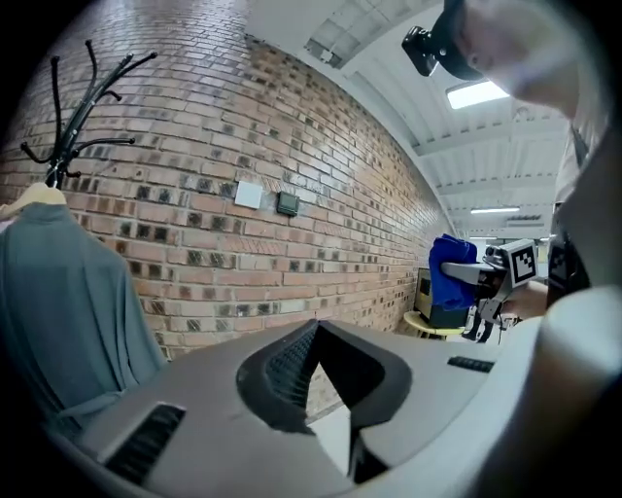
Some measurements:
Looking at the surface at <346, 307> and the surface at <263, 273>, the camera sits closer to the surface at <263, 273>.
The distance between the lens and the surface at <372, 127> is 0.94 metres.
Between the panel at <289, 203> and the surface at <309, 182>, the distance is 0.16 metres.
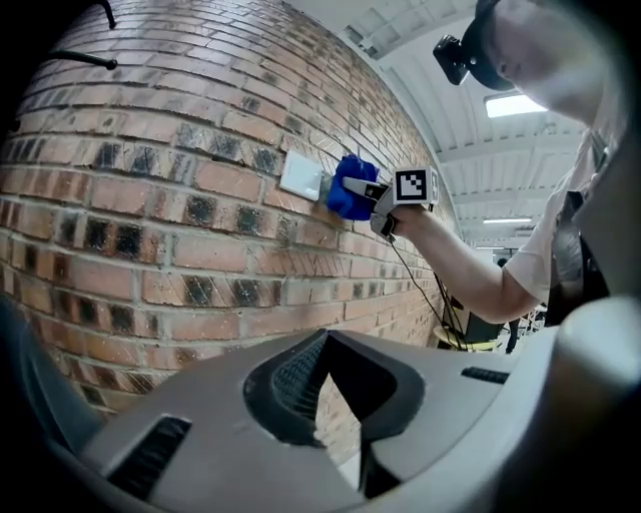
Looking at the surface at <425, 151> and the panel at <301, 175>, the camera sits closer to the panel at <301, 175>.
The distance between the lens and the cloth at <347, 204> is 0.33 metres.
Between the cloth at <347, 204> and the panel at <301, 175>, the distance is 0.12 metres.
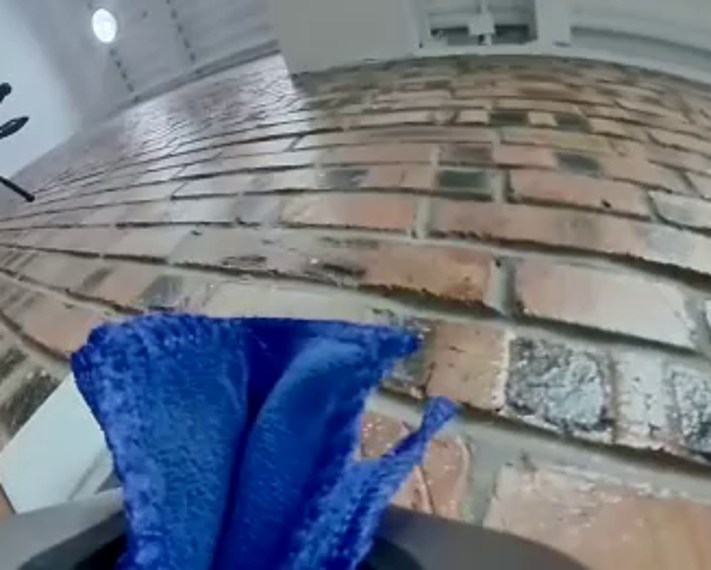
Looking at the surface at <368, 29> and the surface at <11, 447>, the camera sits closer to the surface at <11, 447>.
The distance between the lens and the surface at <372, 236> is 0.24 metres.
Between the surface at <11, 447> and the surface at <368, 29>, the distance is 1.13 metres.
